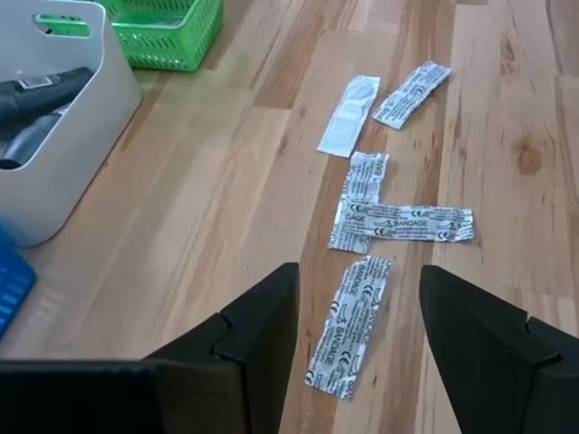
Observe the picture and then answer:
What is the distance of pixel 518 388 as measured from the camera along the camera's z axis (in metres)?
0.058

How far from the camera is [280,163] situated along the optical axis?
1.048 feet

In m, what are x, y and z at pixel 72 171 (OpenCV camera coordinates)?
(-0.168, -0.035, 0.320)

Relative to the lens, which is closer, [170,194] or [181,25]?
[170,194]

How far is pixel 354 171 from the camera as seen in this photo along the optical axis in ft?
0.986

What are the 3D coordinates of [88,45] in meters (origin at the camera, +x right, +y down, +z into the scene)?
(-0.181, -0.156, 0.371)

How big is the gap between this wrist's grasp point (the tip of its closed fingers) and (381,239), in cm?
16.6

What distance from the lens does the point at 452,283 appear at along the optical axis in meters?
0.087

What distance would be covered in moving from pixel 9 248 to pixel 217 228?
0.430ft

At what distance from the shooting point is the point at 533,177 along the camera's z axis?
0.272 m

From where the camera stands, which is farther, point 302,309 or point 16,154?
point 16,154

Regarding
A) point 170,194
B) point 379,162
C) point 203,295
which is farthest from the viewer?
point 170,194

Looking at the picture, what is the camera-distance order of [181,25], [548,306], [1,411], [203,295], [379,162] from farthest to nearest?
[181,25]
[379,162]
[203,295]
[548,306]
[1,411]

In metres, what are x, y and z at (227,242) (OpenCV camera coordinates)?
(-0.044, 0.019, 0.288)

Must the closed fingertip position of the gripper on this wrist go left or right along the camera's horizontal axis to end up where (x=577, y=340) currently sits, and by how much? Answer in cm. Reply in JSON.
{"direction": "right", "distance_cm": 2.8}

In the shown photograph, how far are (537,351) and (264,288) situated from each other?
0.179 feet

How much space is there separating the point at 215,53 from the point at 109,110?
12.7 cm

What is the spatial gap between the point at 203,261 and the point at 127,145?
14.6cm

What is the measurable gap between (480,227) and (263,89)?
9.01 inches

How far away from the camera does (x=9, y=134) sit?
358 mm

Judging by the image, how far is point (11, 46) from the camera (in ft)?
1.258

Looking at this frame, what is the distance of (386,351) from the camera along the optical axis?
9.02 inches

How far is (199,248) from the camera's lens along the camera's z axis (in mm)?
290

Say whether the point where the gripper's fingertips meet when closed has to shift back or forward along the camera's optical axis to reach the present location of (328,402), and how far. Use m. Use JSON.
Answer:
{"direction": "forward", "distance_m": 0.113}

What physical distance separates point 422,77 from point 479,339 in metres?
0.318

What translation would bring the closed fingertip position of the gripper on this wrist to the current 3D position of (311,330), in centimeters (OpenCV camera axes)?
(-0.6, 5.1, 13.6)

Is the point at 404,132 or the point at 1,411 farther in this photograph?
the point at 404,132
